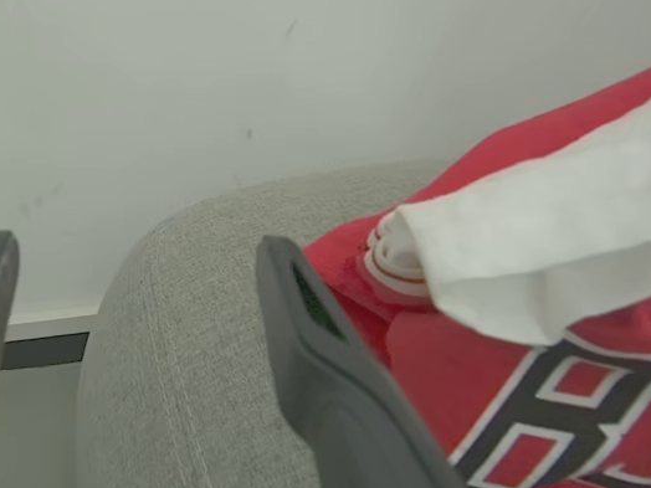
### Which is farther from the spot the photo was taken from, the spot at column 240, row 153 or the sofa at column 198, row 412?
the spot at column 240, row 153

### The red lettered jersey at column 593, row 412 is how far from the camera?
0.146 m

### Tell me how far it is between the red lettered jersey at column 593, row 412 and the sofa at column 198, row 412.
0.111 m

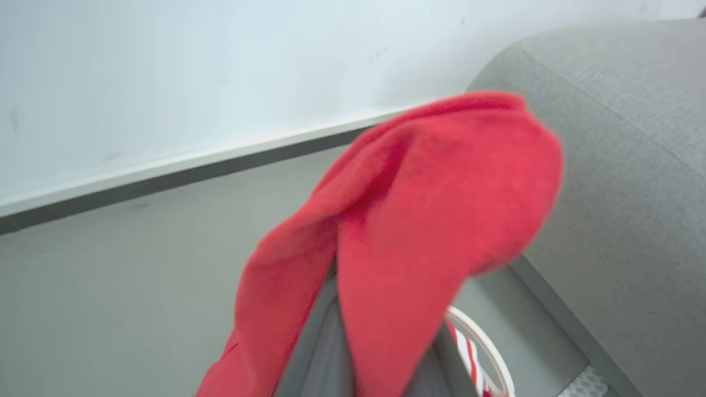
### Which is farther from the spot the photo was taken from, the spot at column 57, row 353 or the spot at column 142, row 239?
the spot at column 142, row 239

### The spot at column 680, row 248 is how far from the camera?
0.269 m

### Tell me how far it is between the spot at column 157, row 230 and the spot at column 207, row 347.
0.230 m

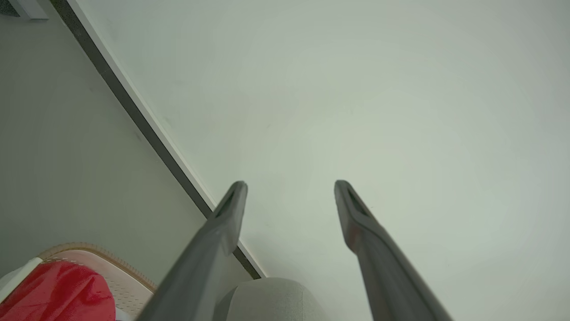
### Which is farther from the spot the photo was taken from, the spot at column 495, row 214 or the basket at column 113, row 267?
the spot at column 495, row 214

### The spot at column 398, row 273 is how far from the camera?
0.061 m

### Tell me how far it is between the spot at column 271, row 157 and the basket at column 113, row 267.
0.459 m

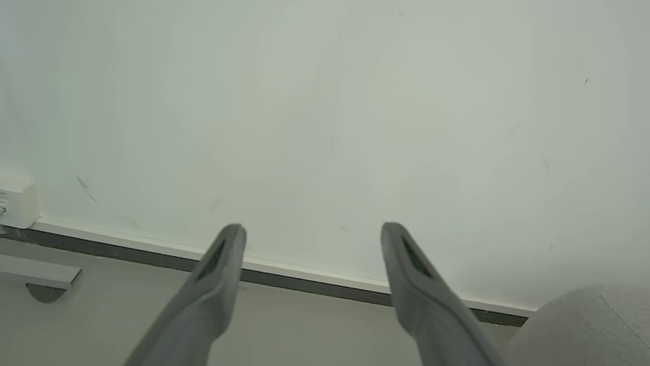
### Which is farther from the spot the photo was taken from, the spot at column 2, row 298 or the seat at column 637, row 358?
the spot at column 2, row 298

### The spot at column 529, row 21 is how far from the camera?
0.566 m

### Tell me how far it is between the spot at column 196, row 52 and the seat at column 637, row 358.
0.776 m

